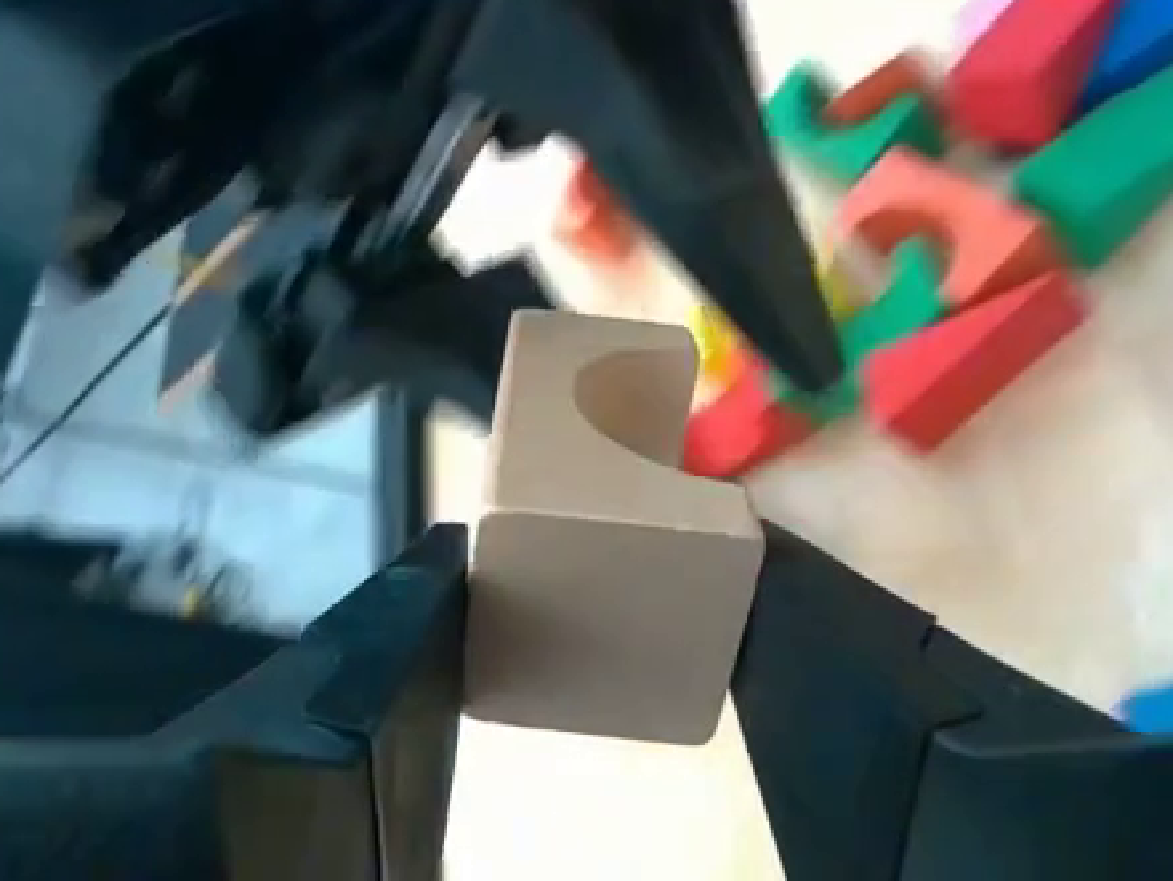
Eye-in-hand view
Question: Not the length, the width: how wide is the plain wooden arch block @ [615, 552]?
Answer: 2.8 cm.

